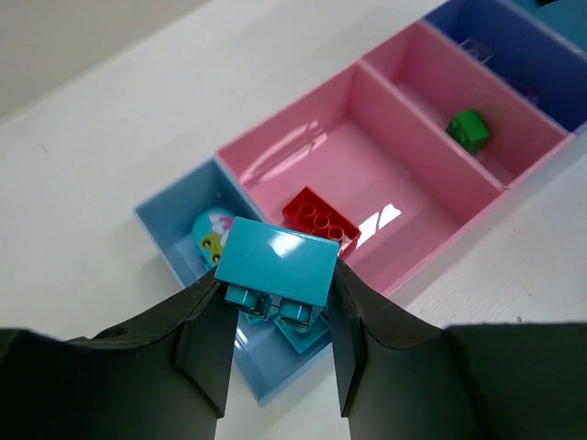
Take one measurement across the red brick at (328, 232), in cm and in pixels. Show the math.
True span ≈ 6.9 cm
Edges: (290, 201), (352, 251)
Span in the image = √((352 - 290)² + (251 - 201)²) = 80 px
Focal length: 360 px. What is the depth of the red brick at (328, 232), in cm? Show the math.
Distance = focal length · true span / span in the image = 360 · 6.9 / 80 = 31.1 cm
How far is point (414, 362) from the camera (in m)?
0.04
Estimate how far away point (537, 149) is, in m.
0.30
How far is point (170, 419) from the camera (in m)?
0.07
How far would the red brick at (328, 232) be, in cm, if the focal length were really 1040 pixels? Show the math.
Distance = focal length · true span / span in the image = 1040 · 6.9 / 80 = 89.7 cm
